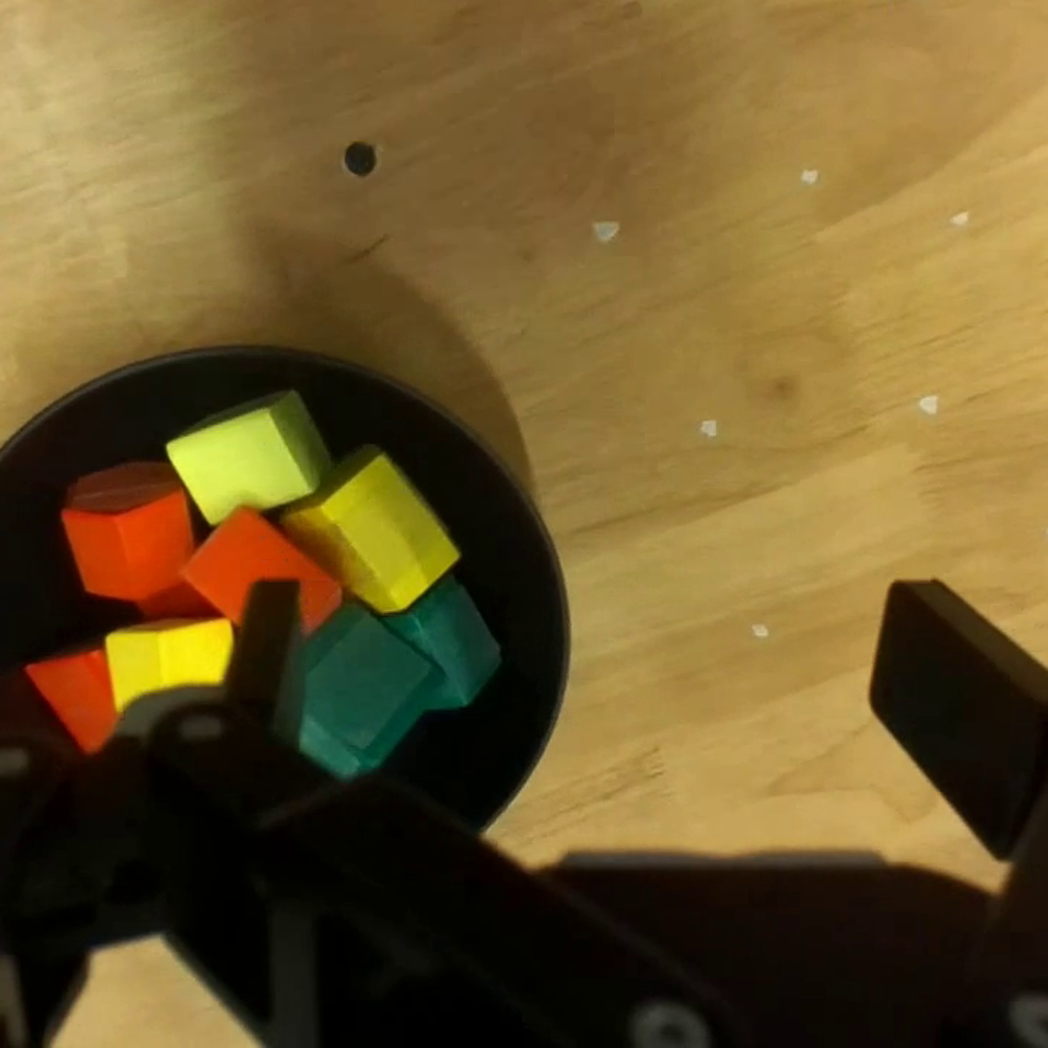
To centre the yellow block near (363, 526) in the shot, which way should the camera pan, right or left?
Left
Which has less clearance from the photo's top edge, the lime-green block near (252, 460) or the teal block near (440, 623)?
The lime-green block
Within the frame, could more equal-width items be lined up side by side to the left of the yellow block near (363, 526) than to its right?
No
